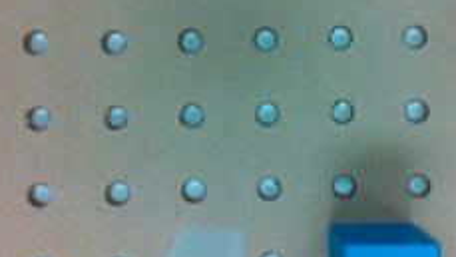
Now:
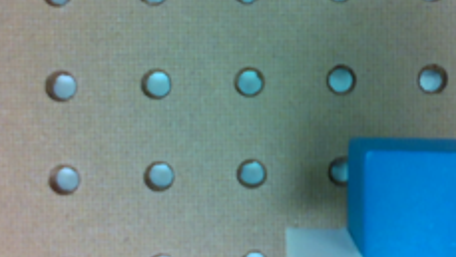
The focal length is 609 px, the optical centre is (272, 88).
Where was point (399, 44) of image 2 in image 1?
[391, 158]
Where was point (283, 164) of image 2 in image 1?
[298, 256]
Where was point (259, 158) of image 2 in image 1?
[279, 251]
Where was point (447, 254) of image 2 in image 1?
out of view
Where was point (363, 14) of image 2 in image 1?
[362, 134]
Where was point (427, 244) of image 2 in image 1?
out of view
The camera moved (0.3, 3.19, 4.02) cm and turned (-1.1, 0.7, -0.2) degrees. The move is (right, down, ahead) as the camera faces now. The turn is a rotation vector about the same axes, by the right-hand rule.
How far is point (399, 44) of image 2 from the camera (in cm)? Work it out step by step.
In image 1: (391, 158)
Lens distortion: small
With the camera's turn undone = (391, 158) rotated by (1.1, -0.7, 0.2) degrees = (383, 146)
Disparity in y = 146 − 44 = 102 px
Pixels from centre = 146 − 88 = 58 px
Depth = (focal length × move down − pixels from centre × move ahead) / disparity = (609 × 3.19 − 58 × 4.02) / 102 = (1942.71 − 233.16) / 102 = 1709.55 / 102 = 16.8 cm
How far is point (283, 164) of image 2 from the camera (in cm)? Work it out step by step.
In image 1: (298, 256)
Lens distortion: small
With the camera's turn undone = (298, 256) rotated by (1.1, -0.7, 0.2) degrees = (290, 243)
Disparity in y = 243 − 164 = 79 px
Pixels from centre = 243 − 88 = 155 px
Depth = (focal length × move down − pixels from centre × move ahead) / disparity = (609 × 3.19 − 155 × 4.02) / 79 = (1942.71 − 623.1) / 79 = 1319.61 / 79 = 16.7 cm
